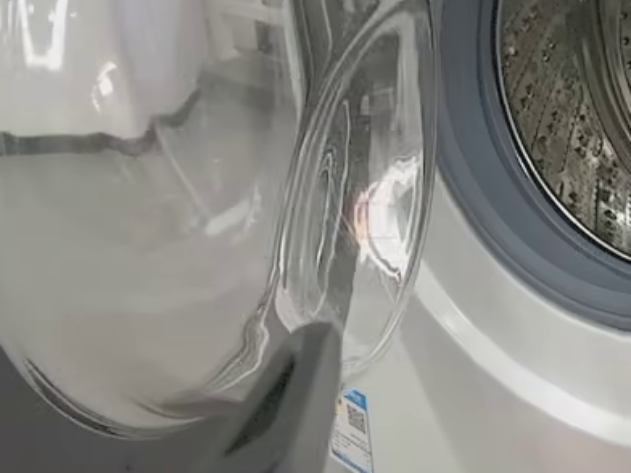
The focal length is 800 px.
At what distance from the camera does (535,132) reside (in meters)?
0.614

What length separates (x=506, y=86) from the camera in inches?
22.95

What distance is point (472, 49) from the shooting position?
0.551 metres

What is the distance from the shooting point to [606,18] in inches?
28.03

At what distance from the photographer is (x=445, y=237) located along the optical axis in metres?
0.591
